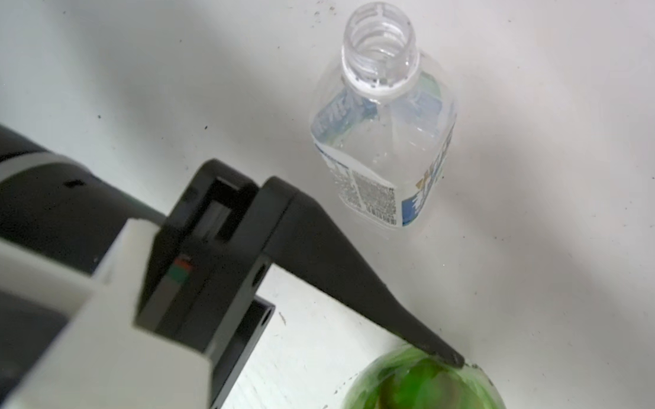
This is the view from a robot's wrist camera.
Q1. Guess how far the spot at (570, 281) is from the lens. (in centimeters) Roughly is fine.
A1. 29 centimeters.

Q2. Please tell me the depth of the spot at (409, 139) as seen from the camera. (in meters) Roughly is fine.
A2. Depth: 0.18 meters.

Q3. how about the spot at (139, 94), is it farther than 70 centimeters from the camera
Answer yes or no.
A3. no

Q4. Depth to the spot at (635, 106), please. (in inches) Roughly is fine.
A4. That's 12 inches.

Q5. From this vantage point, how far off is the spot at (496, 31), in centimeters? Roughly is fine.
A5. It's about 36 centimeters away.

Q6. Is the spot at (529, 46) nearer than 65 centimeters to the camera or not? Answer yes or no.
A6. yes

